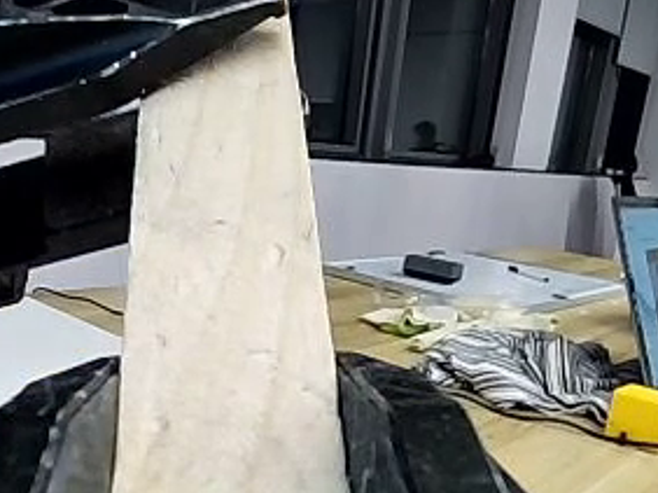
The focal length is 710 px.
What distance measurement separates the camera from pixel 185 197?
11.5 centimetres

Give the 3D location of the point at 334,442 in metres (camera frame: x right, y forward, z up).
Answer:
(0.001, 0.088, -0.025)

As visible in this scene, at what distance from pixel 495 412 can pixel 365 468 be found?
2.346 feet

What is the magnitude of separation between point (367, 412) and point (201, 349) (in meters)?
0.028

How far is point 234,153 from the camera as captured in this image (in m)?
0.121

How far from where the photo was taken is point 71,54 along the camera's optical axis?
0.394 ft

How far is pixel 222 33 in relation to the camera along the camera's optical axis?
13.0cm

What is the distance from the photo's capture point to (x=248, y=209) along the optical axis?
4.54 inches

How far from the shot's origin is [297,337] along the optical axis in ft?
0.329

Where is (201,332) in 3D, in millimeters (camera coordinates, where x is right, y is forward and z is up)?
(-18, 100, -12)

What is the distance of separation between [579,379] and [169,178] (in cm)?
77.7

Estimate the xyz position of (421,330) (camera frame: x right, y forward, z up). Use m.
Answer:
(0.132, 1.050, -0.123)

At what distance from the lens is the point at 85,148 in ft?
0.547

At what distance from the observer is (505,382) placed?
0.793 m

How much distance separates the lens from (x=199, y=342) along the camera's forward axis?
3.88 inches
